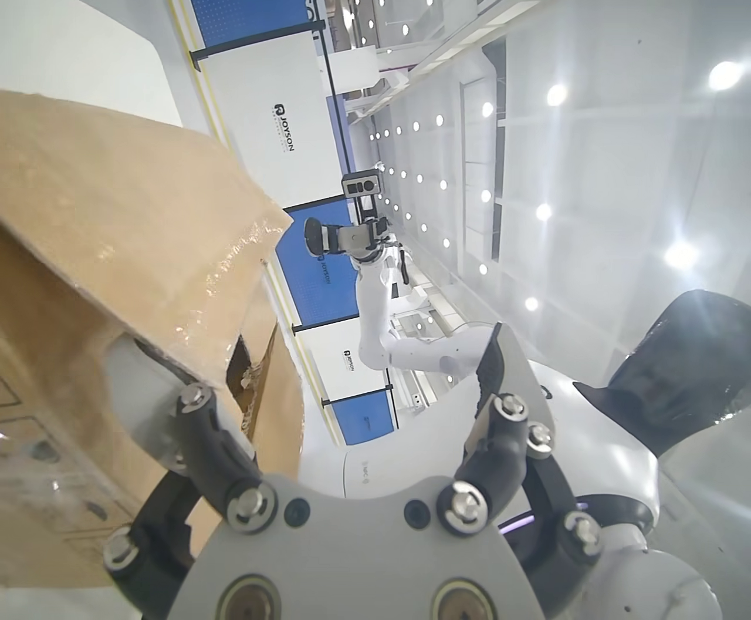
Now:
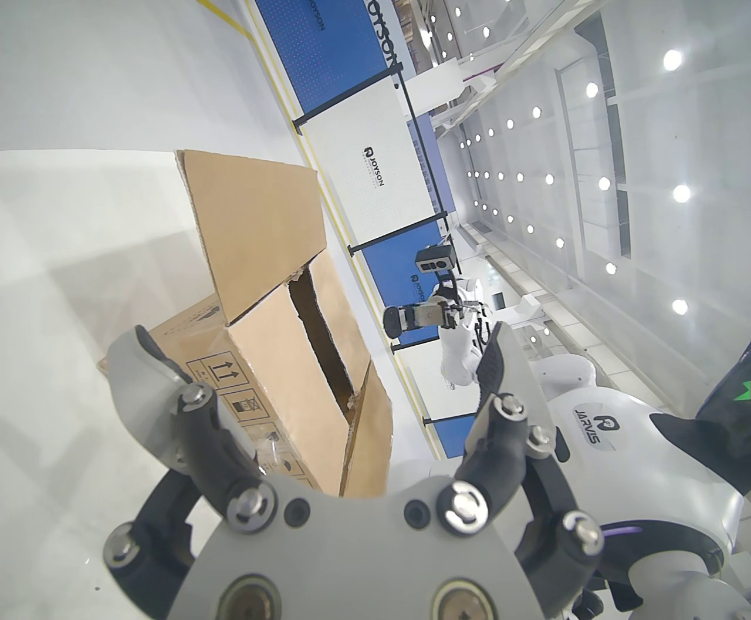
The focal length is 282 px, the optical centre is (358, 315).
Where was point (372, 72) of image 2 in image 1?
[290, 21]
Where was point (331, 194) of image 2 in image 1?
[229, 150]
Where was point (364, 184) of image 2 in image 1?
[272, 145]
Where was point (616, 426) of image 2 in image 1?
[548, 395]
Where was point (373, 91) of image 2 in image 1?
[289, 41]
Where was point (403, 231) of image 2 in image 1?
[310, 206]
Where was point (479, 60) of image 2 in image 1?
[395, 55]
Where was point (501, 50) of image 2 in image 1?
[416, 51]
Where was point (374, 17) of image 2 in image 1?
out of view
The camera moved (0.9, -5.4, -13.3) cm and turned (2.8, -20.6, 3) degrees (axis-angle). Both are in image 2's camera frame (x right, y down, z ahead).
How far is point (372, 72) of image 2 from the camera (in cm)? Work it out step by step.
In image 1: (290, 21)
Lens distortion: too large to triangulate
Depth ~ 247.4 cm
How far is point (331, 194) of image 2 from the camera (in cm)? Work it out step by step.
In image 1: (229, 150)
Lens distortion: small
Corrected for the turn = (229, 150) rotated by (-2.8, 20.6, -3) degrees = (333, 186)
Parallax in y = 186 - 194 = -8 px, too small to triangulate
Depth ~ 307.3 cm
